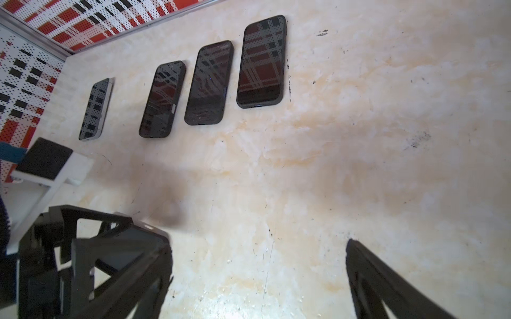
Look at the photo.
Compared with the spot now at the image centre, does the glossy black phone @ x=169, y=75 slip out of the picture earlier or later when the camera turns left? later
Taking rightward in the camera view as positive, is the sideways position of the glossy black phone @ x=169, y=75 minus that of the gripper negative or positive? negative
